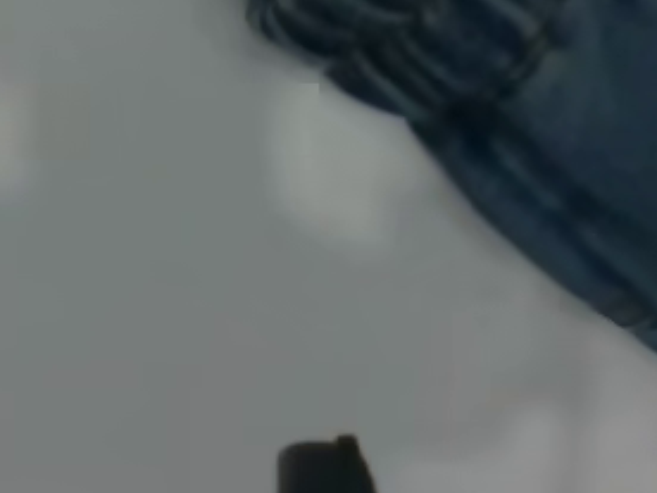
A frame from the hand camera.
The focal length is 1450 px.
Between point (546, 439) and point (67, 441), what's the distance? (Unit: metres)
0.095 m

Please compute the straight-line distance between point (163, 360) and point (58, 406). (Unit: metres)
0.022 m

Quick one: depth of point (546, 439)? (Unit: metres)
0.296 m

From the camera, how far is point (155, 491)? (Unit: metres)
0.282 m

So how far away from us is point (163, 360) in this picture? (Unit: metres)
0.281 m

